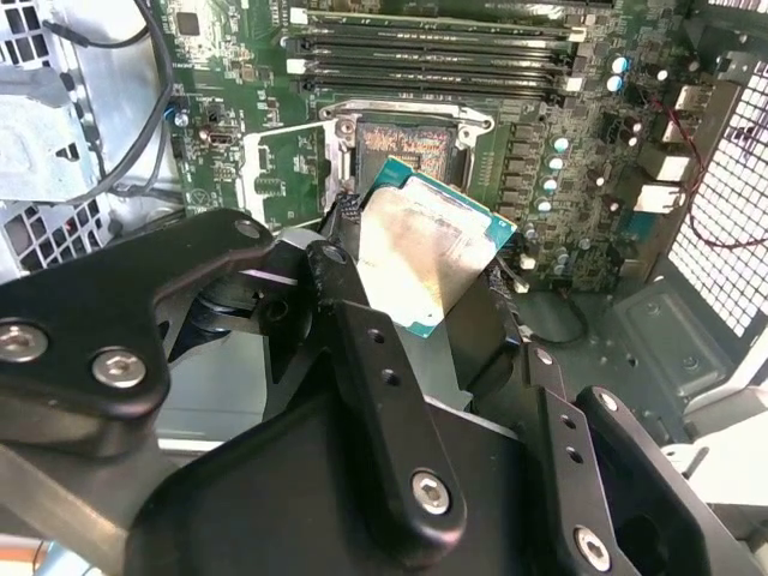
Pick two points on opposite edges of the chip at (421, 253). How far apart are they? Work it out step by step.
Actual size ≈ 4.1 cm
Edges: (360, 218), (471, 282)
Apparent size = sqrt((471 - 360)^2 + (282 - 218)^2) = 128 px
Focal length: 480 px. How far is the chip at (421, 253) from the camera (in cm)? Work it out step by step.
Distance = focal length * actual size / apparent size = 480 * 4.1 / 128 = 15.4 cm
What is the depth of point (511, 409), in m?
0.103
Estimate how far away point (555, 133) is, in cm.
28.3
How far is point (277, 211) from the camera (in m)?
0.317
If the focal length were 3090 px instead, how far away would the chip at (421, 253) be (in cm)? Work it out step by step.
Distance = focal length * actual size / apparent size = 3090 * 4.1 / 128 = 99.0 cm
